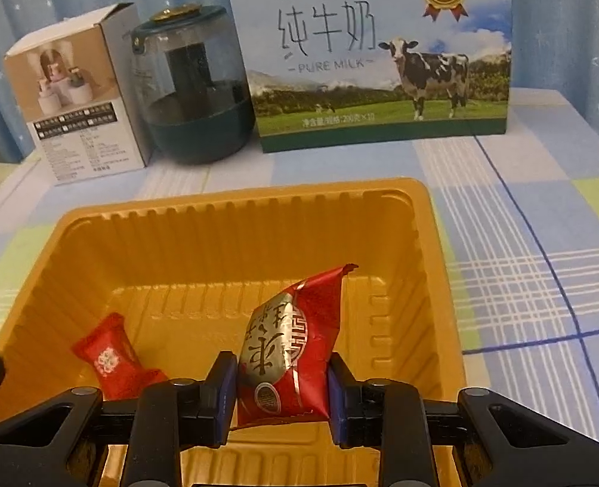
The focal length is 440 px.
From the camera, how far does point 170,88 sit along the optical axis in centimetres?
42.5

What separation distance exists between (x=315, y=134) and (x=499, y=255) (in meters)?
0.236

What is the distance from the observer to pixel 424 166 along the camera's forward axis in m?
0.427

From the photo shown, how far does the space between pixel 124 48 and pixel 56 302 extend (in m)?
0.312

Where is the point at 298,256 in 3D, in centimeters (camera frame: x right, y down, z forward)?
(-0.1, 0.9, 31.5)

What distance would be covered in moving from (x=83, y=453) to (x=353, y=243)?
25.1 centimetres

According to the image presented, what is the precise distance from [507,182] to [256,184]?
24.6cm

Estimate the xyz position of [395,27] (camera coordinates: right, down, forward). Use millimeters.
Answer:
(95, -209, 391)

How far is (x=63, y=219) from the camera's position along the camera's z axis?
0.320 metres

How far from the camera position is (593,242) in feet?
1.041

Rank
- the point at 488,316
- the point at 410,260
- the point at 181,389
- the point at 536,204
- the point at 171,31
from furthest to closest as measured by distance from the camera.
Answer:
the point at 171,31, the point at 536,204, the point at 488,316, the point at 410,260, the point at 181,389

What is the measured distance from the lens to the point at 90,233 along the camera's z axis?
32.2 centimetres

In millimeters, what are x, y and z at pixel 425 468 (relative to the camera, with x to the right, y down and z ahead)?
(21, 36, 63)

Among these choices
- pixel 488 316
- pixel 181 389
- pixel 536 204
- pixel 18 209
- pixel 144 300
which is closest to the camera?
pixel 181 389

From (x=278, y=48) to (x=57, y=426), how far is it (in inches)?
15.98

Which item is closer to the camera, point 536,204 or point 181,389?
point 181,389

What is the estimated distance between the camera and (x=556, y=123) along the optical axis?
18.26 inches

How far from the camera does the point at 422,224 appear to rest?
258 mm

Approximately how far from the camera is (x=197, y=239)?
0.316 metres

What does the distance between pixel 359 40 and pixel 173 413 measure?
15.96 inches

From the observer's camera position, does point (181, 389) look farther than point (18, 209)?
No

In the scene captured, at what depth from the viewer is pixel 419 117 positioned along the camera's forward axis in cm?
45.1

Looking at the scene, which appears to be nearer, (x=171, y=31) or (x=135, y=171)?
(x=171, y=31)
